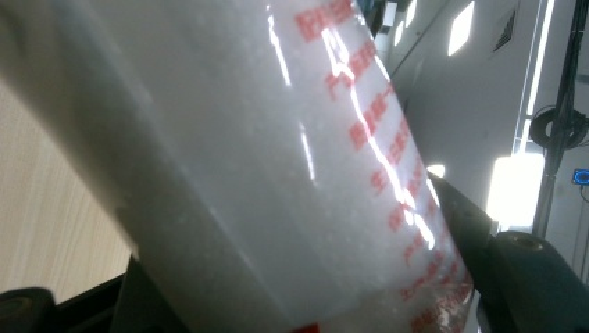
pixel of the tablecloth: Not found.
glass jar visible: N.
